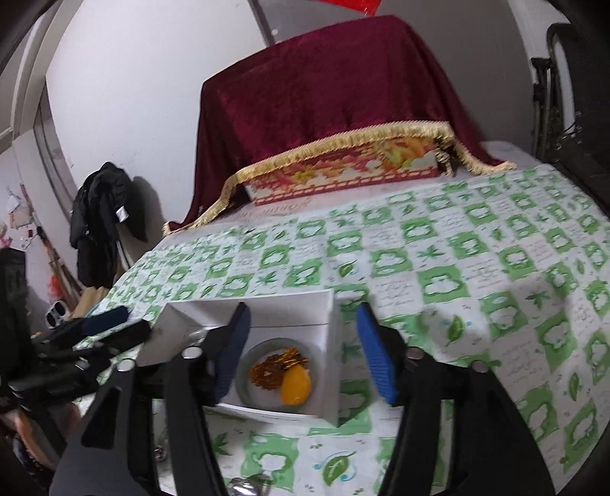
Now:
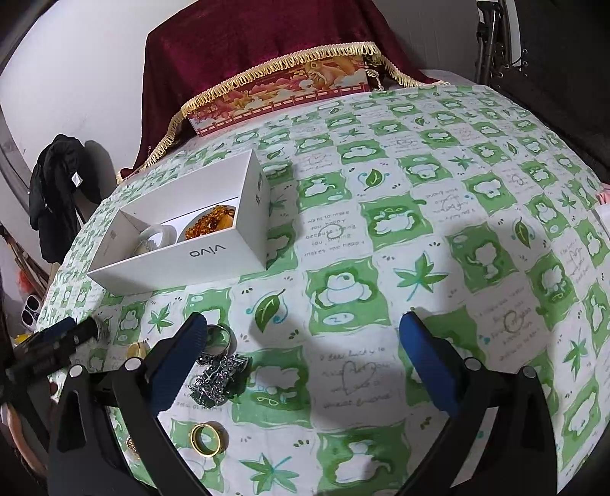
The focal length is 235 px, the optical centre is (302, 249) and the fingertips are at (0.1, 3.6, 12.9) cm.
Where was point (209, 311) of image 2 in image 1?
[273, 456]
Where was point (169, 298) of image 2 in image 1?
[227, 426]
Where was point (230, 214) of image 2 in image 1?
[303, 366]
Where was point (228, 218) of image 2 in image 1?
[303, 372]
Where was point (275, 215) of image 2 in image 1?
[350, 364]
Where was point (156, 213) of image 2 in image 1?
[211, 318]
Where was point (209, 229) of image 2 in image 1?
[277, 375]
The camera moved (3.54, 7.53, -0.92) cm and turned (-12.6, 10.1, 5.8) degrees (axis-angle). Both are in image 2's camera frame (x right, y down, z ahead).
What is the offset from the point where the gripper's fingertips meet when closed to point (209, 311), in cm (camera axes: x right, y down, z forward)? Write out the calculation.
Match in image 1: (273, 456)
Lens distortion: too large to triangulate
Estimated depth: about 14.9 cm
Right of the camera: about -6.4 cm
Down from the camera: about 4.3 cm
From the fingertips = (right, down, depth) - fingertips = (-6.4, 4.3, 14.9) - (0.1, 3.6, 12.9) = (-6.5, 0.7, 2.0) cm
If I closed now, would that point be between the fingertips? no
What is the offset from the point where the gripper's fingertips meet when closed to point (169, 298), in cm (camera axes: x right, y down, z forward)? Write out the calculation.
Match in image 1: (227, 426)
Lens distortion: too large to triangulate
Estimated depth: about 16.7 cm
Right of the camera: about -10.9 cm
Down from the camera: about 4.0 cm
From the fingertips = (right, down, depth) - fingertips = (-10.9, 4.0, 16.7) - (0.1, 3.6, 12.9) = (-11.0, 0.4, 3.8) cm
If I closed now, would that point be between the fingertips? no
